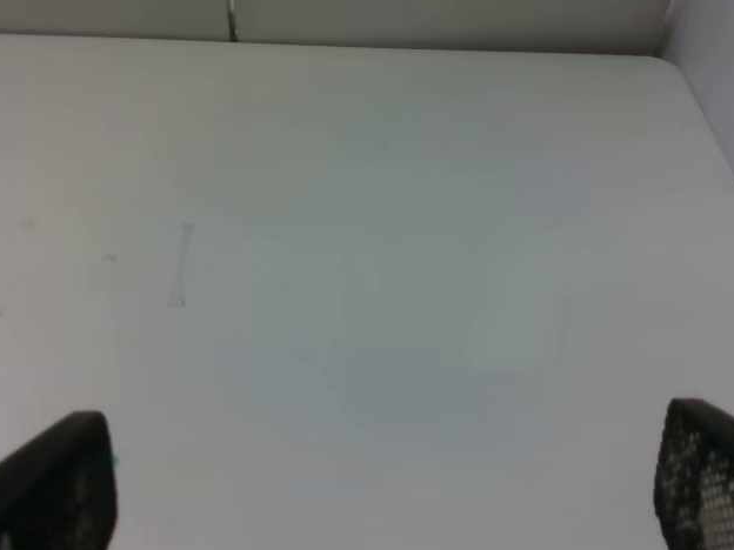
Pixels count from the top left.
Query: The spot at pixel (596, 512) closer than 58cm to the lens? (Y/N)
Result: Y
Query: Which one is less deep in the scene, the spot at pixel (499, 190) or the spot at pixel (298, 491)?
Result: the spot at pixel (298, 491)
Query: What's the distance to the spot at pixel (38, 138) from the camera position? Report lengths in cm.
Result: 55.7cm
